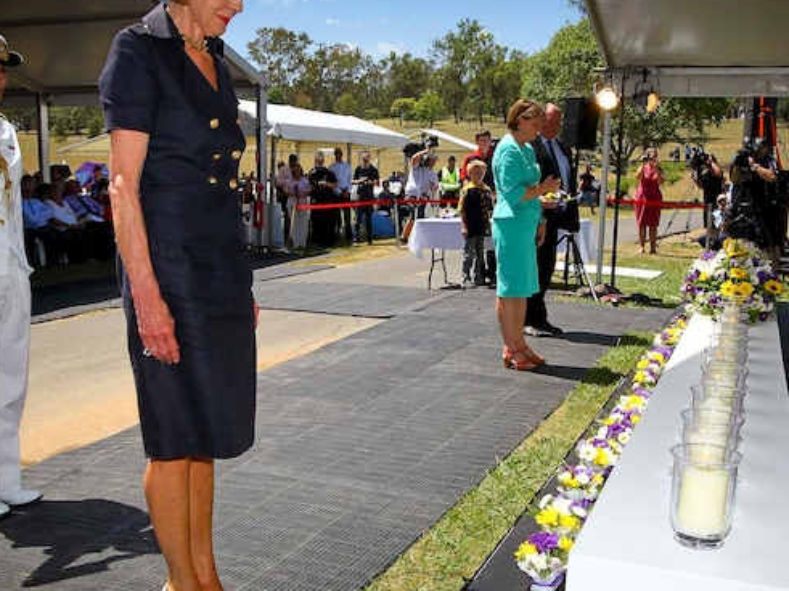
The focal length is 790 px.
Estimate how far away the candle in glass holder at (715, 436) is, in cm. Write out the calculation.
Edge pixels: (682, 436), (741, 436)
Physical span ≈ 13.0 cm
Apparent span = 741 - 682 = 59 px
Depth = focal length · physical span / apparent span = 790 · 13.0 / 59 = 174.1 cm
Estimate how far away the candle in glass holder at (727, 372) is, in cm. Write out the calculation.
Edge pixels: (701, 368), (747, 373)
Physical span ≈ 13.2 cm
Apparent span = √((747 - 701)² + (373 - 368)²) = 46 px
Depth = focal length · physical span / apparent span = 790 · 13.2 / 46 = 226.7 cm
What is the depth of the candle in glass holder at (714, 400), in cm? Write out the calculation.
Edge pixels: (691, 394), (744, 399)
Physical span ≈ 13.2 cm
Apparent span = √((744 - 691)² + (399 - 394)²) = 53 px
Depth = focal length · physical span / apparent span = 790 · 13.2 / 53 = 196.8 cm
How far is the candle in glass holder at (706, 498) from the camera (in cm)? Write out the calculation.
Edge pixels: (703, 466), (703, 541)
Physical span ≈ 14.8 cm
Apparent span = 541 - 466 = 75 px
Depth = focal length · physical span / apparent span = 790 · 14.8 / 75 = 155.9 cm
